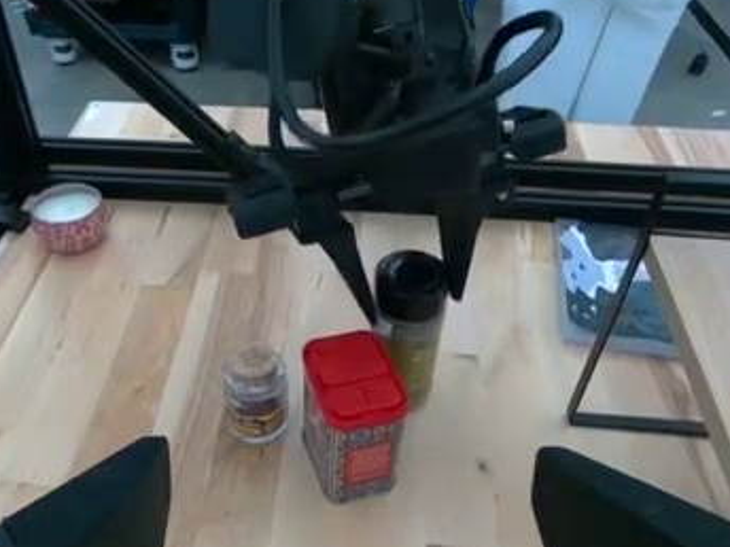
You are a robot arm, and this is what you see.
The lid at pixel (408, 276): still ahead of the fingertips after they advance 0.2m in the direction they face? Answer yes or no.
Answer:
yes
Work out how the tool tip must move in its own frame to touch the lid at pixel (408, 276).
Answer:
0.057m to the right, 0.043m down, 0.300m forward
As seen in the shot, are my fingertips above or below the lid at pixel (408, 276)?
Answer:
below
